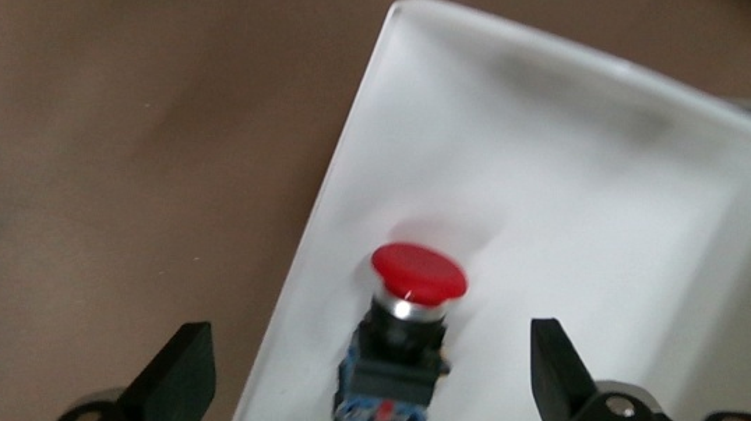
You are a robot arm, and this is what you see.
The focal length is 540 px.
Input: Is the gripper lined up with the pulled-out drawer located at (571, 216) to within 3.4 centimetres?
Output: no
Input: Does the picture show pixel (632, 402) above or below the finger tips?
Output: below
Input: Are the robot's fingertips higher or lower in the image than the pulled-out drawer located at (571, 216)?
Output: lower
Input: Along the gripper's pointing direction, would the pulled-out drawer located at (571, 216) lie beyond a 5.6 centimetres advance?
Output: yes
